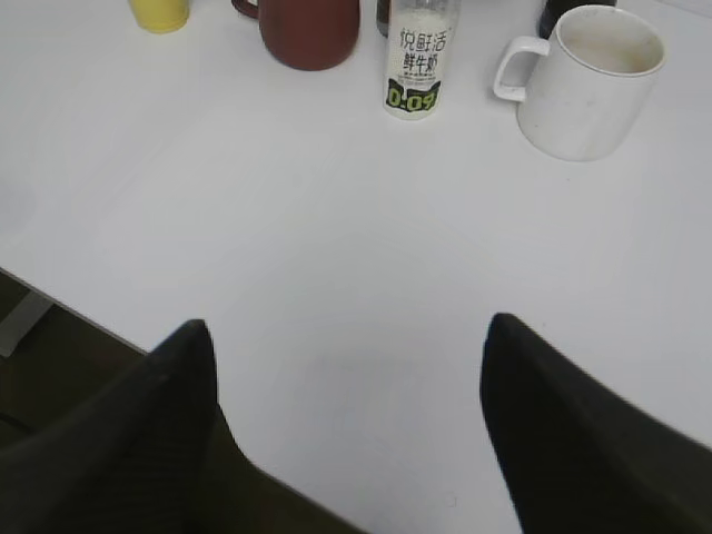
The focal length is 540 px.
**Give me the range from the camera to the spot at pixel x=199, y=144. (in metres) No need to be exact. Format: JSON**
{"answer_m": 0.44}

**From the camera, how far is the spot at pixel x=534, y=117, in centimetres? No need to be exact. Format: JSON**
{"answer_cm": 44}

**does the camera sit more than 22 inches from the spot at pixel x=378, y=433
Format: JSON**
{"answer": false}

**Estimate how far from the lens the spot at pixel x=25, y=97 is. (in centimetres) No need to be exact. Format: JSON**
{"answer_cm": 46}

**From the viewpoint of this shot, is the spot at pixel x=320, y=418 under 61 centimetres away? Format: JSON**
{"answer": true}

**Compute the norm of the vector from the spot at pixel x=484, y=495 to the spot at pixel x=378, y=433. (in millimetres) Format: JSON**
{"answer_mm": 68}

